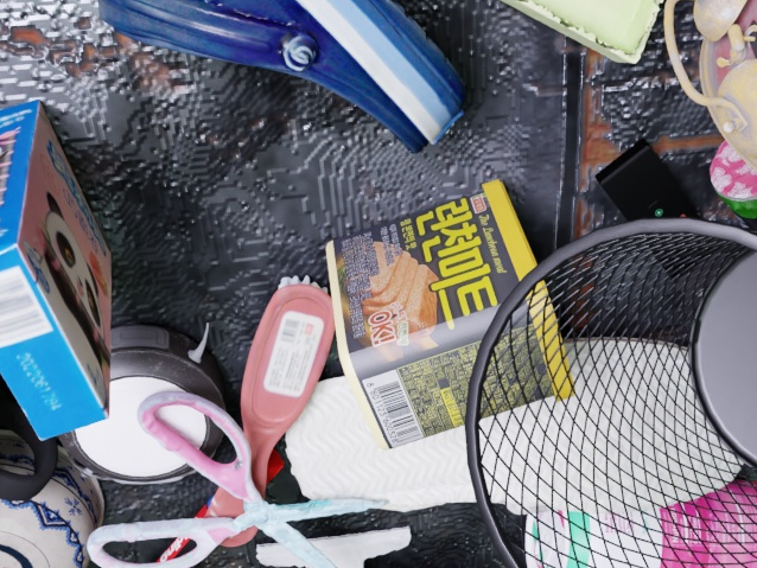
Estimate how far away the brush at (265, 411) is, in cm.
62.1
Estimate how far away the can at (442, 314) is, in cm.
56.2
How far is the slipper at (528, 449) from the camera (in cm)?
65.1
